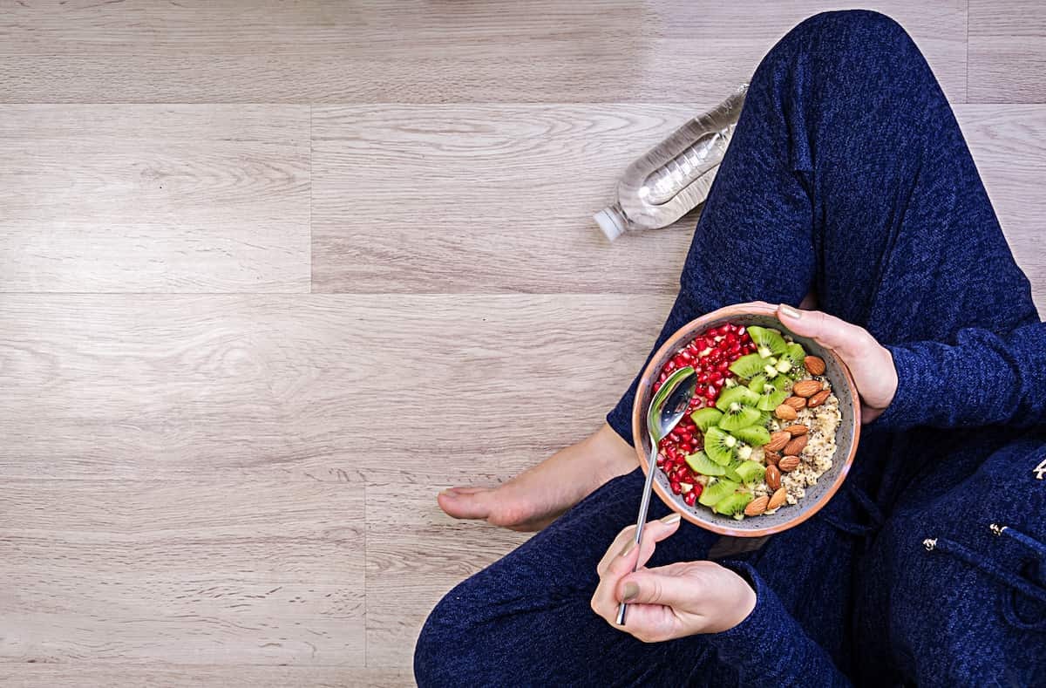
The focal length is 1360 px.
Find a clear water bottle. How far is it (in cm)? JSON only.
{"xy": [673, 172], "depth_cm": 119.2}
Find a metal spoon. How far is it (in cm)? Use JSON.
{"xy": [657, 431], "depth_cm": 96.5}
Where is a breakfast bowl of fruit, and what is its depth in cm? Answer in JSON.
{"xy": [751, 423], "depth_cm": 95.8}
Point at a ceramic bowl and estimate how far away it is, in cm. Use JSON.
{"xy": [811, 492], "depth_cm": 96.4}
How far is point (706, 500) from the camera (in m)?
0.970
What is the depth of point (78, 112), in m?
1.209
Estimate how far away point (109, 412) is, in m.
1.206
